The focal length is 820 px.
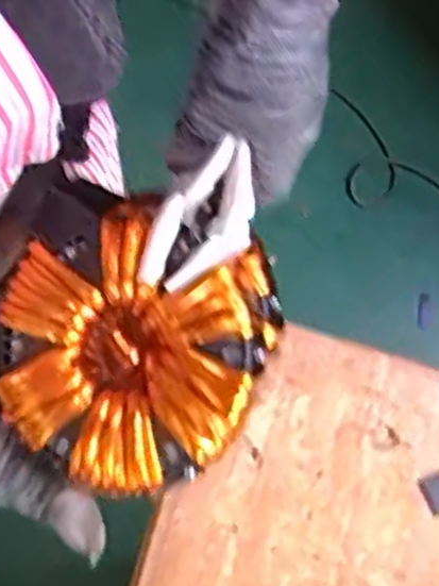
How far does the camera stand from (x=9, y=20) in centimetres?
25.1

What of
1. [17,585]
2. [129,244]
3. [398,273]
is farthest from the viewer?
[398,273]

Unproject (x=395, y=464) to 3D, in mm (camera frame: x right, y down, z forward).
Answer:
(137, 131, 680)

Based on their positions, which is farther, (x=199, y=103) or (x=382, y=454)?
(x=382, y=454)

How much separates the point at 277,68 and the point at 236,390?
154 millimetres

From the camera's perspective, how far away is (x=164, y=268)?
396mm

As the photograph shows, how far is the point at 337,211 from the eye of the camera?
1.487 meters

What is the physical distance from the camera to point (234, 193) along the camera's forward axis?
1.355 ft

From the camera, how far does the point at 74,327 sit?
0.399m

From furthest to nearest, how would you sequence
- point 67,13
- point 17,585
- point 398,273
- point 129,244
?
point 398,273 > point 17,585 > point 129,244 > point 67,13

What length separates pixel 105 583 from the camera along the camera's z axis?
1243 millimetres

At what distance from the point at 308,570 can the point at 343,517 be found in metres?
0.047

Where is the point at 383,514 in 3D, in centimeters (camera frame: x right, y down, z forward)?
(12.4, 16.6, 66.8)

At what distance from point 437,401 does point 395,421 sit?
39 millimetres

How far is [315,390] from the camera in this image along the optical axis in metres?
0.678

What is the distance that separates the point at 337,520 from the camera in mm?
663

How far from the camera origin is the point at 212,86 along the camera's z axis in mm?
397

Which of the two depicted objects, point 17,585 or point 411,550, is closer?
point 411,550

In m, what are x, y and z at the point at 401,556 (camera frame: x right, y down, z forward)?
(0.135, 0.196, 0.664)

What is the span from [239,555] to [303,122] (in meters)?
0.365

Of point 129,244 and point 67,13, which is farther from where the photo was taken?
point 129,244

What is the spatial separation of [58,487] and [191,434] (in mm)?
75

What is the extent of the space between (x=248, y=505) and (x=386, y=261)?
88.8 cm
